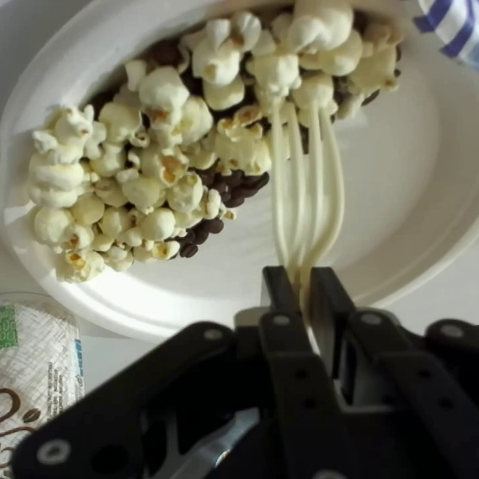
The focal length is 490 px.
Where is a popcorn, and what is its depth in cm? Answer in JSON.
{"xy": [144, 193], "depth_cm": 18.0}
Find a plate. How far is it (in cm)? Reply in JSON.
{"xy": [422, 220], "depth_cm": 24.3}
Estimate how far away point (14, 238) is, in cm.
19.7
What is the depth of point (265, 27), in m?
0.149
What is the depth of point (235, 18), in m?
0.144
